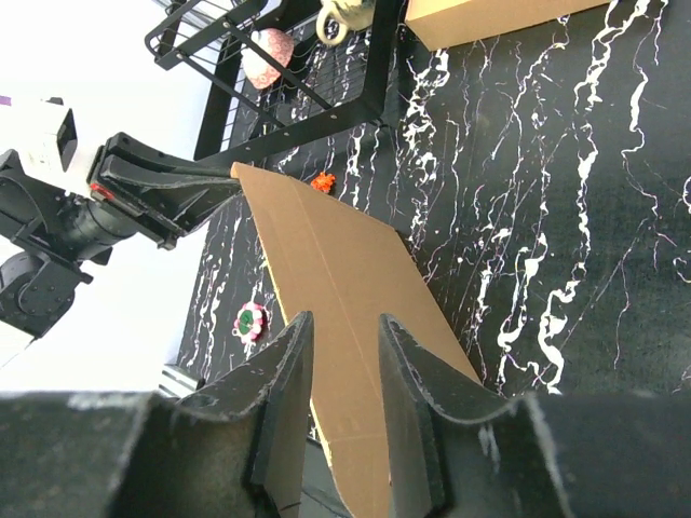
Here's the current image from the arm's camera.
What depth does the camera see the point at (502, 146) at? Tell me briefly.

The point at (502, 146) sits about 0.470m away.

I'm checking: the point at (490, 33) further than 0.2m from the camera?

Yes

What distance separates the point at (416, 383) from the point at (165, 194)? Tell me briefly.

I get 0.367m.

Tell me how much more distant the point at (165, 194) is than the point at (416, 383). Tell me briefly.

Around 0.306m, I think.

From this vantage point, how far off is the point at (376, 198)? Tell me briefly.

About 0.584m from the camera.

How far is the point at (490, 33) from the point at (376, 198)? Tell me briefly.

Around 0.243m.

